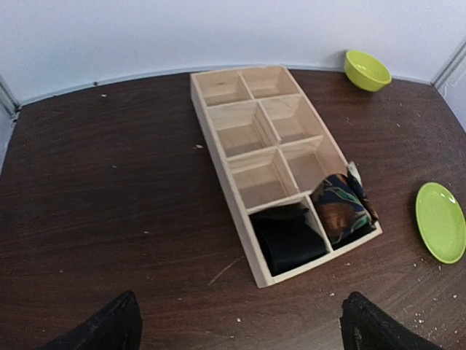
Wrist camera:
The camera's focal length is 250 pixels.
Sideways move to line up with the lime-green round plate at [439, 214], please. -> 36.6 cm right
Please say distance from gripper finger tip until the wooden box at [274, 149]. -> 24.6 cm
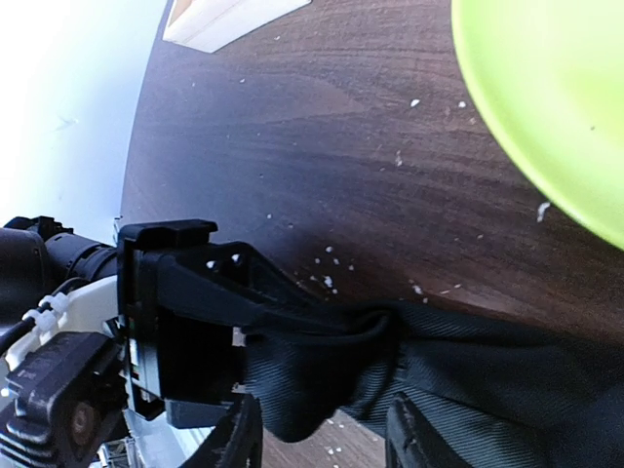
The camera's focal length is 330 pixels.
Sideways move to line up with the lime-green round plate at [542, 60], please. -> 7.3 cm right
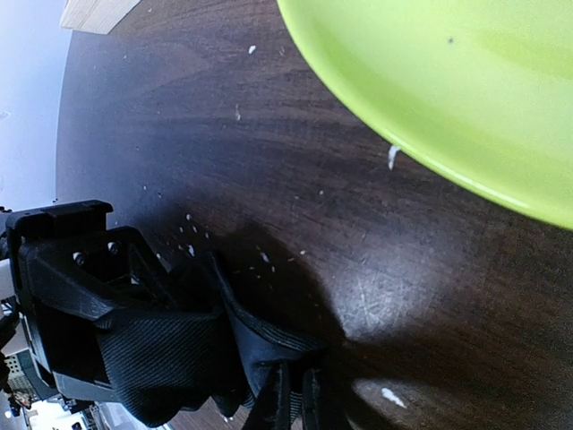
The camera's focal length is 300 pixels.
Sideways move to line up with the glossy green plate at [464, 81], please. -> 3.4 cm right
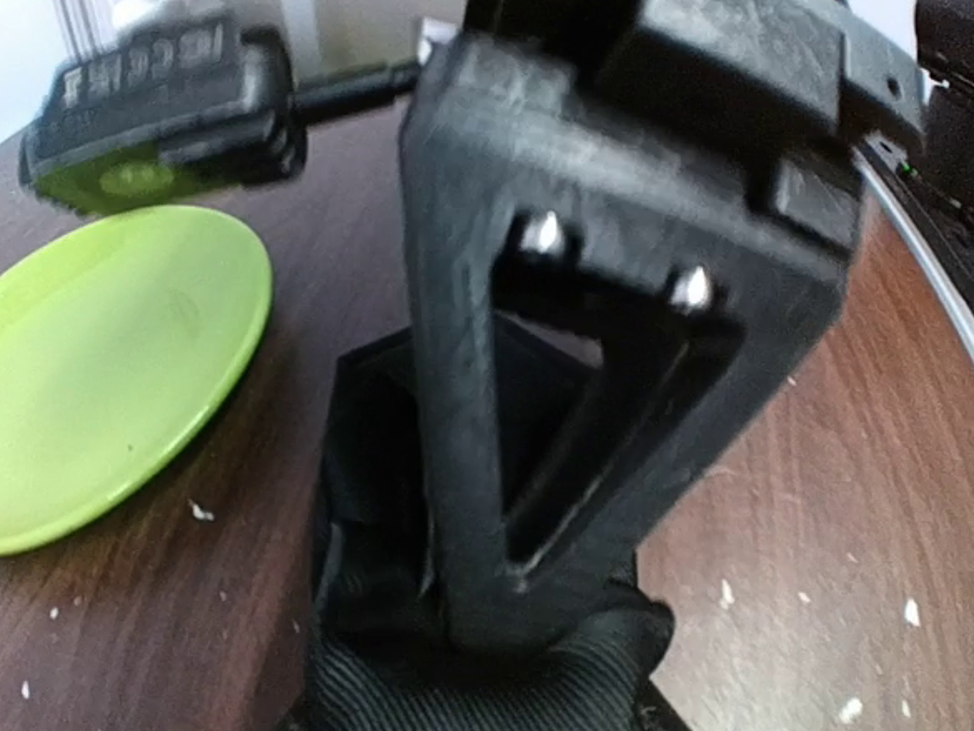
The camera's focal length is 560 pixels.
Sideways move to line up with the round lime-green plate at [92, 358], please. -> 13.2 cm left
